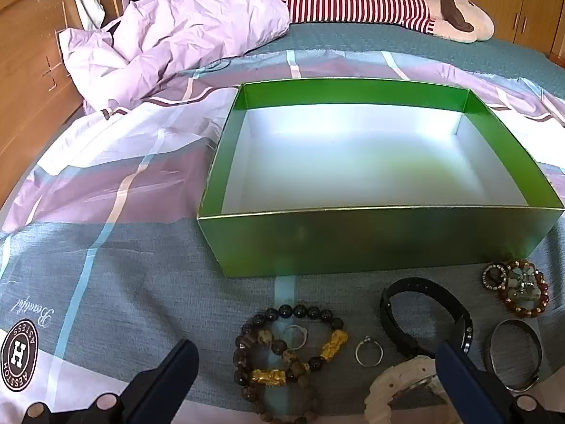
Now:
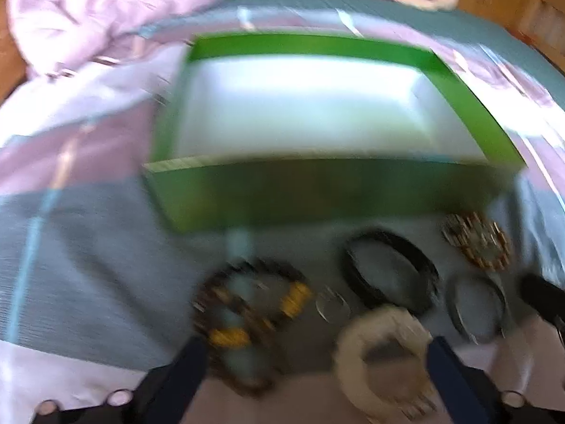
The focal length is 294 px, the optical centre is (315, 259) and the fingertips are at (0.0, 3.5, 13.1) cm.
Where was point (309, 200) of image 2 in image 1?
[350, 250]
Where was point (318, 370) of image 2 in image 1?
[351, 413]
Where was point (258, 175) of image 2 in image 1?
[303, 225]
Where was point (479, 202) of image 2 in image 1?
[518, 246]
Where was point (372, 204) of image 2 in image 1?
[411, 253]
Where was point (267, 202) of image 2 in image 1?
[310, 251]
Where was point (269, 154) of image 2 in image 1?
[314, 204]
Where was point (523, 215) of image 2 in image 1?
[563, 256]
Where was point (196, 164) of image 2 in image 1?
[243, 213]
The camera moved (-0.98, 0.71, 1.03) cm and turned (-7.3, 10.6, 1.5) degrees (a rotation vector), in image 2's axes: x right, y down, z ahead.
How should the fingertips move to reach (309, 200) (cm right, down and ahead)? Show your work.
Match in image 1: (350, 250)
Lens distortion: small
Corrected for the turn = (350, 250) rotated by (7.3, -10.6, -1.5) degrees = (295, 212)
Shift in x = 295 − 309 = -14 px
Pixels from centre = 295 − 315 = -20 px
Depth = (focal length × move right − pixels from centre × move ahead) ÷ shift = (294 × (-0.98) − (-20) × 1.03) ÷ (-14) = (-288.12 − (-20.6)) ÷ (-14) = -267.52 ÷ (-14) = 19.1 cm
Right of the camera = (x − centre x) × depth ÷ focal length = (309 − 315) × 19.1 ÷ 294 = -0.4 cm
Down from the camera = (y − centre y) × depth ÷ focal length = (200 − 259) × 19.1 ÷ 294 = -3.8 cm
Offset = (right, down, depth) − fingertips = (-0.4, -3.8, 19.1) − (0.0, 3.5, 13.1) = (-0.4, -7.3, 6.0) cm
If I closed now, would that point be between the fingertips? no
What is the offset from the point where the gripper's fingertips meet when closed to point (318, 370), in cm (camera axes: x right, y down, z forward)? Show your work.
Match in image 1: (351, 413)
Lens distortion: too large to triangulate
Estimated depth ≈ 17.2 cm
Right of the camera ≈ 0.2 cm
Down from the camera ≈ 6.9 cm
Offset = (right, down, depth) − fingertips = (0.2, 6.9, 17.2) − (0.0, 3.5, 13.1) = (0.2, 3.4, 4.1) cm
If I closed now, would that point be between the fingertips? no
